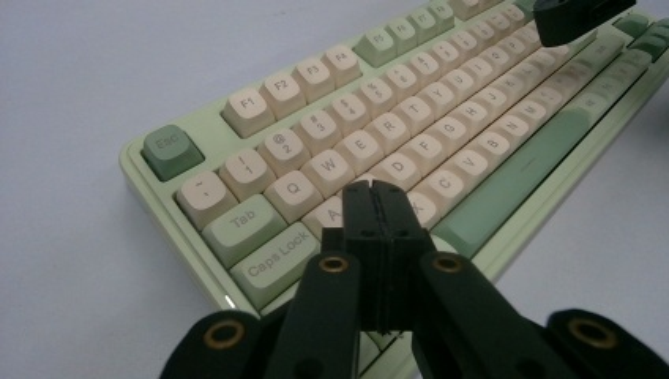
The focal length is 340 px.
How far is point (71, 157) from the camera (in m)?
0.175
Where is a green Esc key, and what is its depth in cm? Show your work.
Pixel: (171, 152)
Endpoints: (147, 163), (190, 139)
Span in pixels = √((190 - 147)² + (163 - 139)²) = 49 px
Real span ≈ 2.0 cm
Depth = focal length × real span / span in pixels = 340 × 2.0 / 49 = 13.9 cm
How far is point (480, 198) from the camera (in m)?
0.147
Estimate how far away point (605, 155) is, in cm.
20.5
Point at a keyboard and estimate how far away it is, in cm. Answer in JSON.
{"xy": [463, 114], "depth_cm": 17.2}
